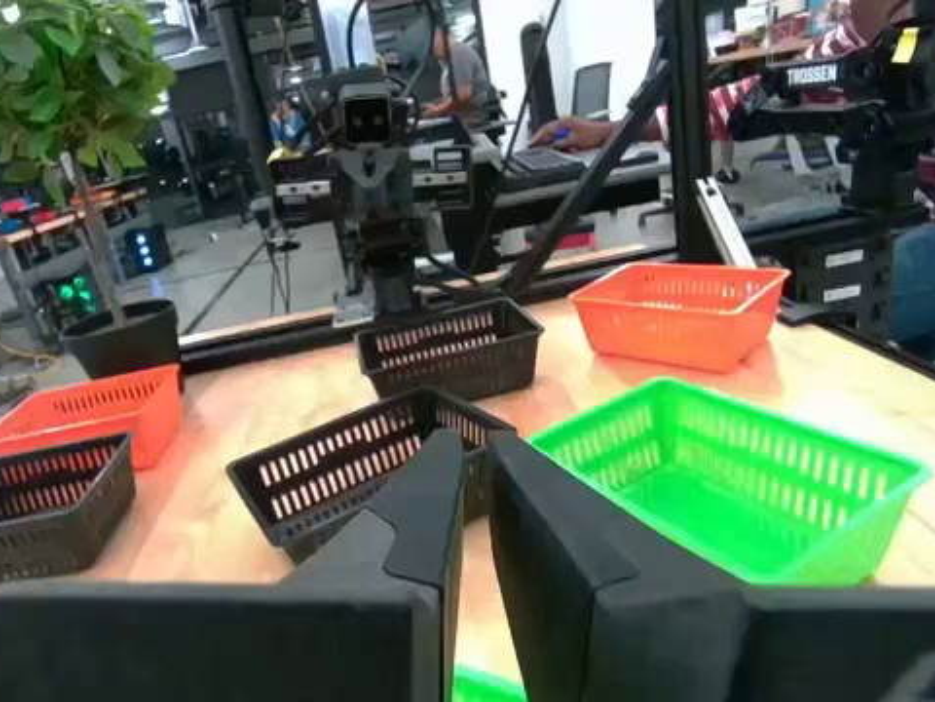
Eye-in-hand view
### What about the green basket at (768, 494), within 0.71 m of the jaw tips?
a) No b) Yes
b

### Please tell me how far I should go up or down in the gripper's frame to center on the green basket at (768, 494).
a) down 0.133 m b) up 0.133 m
a

